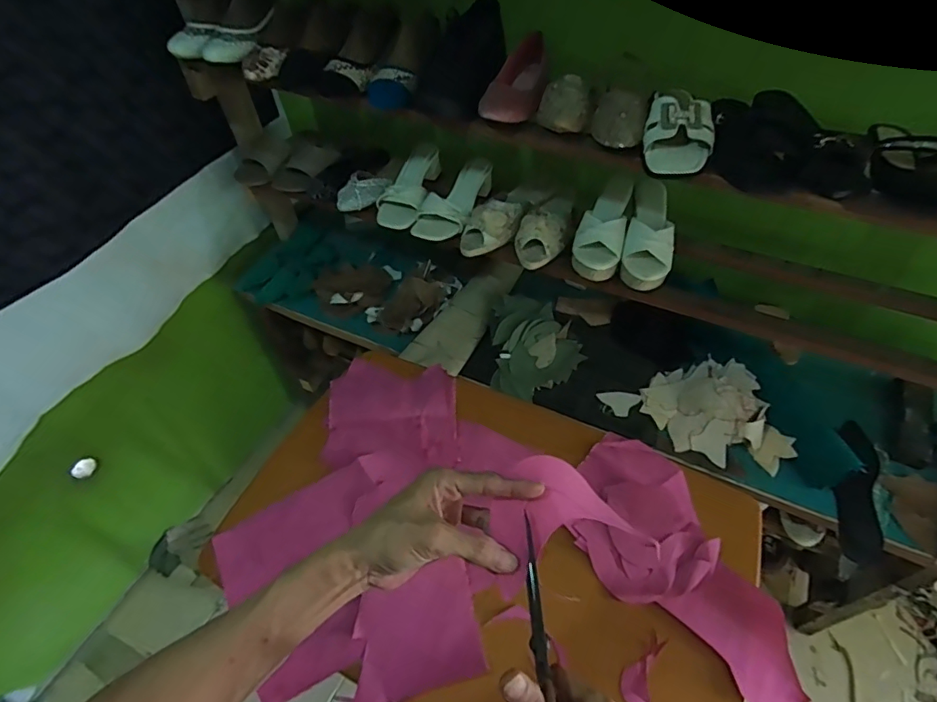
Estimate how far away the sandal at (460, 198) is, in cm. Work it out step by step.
Edges: (482, 159), (426, 240)
Physical size across the view ≈ 19.7 cm
Size in pixels = √((482 − 426)² + (240 − 159)²) = 98 px
Focal length ≈ 520 px
Distance = focal length × physical size ÷ size in pixels = 520 × 19.7 ÷ 98 = 104.5 cm
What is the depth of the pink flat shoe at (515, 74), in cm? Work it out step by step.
Edges: (541, 32), (486, 120)
Physical size across the view ≈ 16.3 cm
Size in pixels = √((541 − 486)² + (120 − 32)²) = 104 px
Distance = focal length × physical size ÷ size in pixels = 520 × 16.3 ÷ 104 = 81.5 cm
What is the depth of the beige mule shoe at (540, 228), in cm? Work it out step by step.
Edges: (517, 257), (573, 201)
Physical size across the view ≈ 14.9 cm
Size in pixels = √((573 − 517)² + (257 − 201)²) = 79 px
Distance = focal length × physical size ÷ size in pixels = 520 × 14.9 ÷ 79 = 98.1 cm
